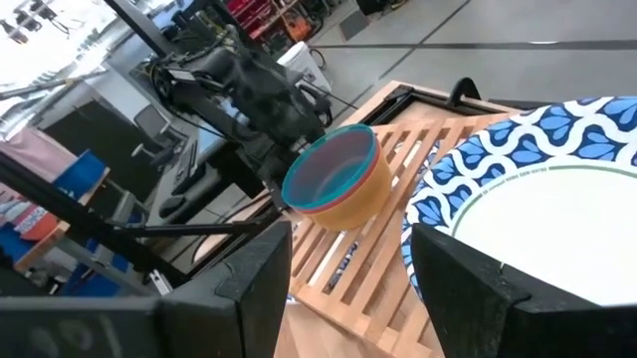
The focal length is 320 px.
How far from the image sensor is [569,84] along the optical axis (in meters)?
1.78

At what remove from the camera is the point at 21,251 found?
6.446 ft

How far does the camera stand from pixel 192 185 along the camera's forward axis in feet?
3.81

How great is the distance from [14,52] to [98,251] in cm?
330.4

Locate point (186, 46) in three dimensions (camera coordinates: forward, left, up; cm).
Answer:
(109.7, 46.4, 46.3)

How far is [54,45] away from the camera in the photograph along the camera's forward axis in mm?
3974

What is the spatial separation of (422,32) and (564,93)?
2.15m

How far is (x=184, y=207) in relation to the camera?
1075mm

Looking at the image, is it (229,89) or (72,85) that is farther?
(72,85)

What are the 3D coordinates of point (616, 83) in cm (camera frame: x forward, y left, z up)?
(160.2, -148.5, 49.3)

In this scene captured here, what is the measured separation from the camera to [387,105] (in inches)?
32.58

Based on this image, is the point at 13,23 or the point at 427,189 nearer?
the point at 427,189

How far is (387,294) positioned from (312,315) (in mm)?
296

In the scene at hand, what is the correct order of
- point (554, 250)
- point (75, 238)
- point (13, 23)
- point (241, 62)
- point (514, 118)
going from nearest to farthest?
point (554, 250), point (514, 118), point (241, 62), point (75, 238), point (13, 23)

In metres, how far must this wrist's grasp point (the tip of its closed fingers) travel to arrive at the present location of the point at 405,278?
0.18

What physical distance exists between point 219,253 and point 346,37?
4958 millimetres

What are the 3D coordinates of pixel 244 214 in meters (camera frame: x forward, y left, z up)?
(0.891, 0.214, -0.093)

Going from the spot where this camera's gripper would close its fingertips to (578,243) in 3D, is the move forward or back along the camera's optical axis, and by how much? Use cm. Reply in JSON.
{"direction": "forward", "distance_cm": 9.0}

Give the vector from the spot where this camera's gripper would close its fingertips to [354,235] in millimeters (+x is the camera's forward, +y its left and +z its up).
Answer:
(225, -24, -38)

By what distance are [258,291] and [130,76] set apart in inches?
210.70

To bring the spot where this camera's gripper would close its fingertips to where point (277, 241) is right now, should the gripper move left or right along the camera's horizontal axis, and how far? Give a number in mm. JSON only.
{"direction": "left", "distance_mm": 23}

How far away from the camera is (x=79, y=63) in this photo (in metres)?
4.13

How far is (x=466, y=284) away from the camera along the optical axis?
0.07 metres

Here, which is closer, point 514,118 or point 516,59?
point 514,118

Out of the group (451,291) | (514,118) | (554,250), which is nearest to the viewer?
(451,291)

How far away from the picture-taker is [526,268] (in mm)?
209
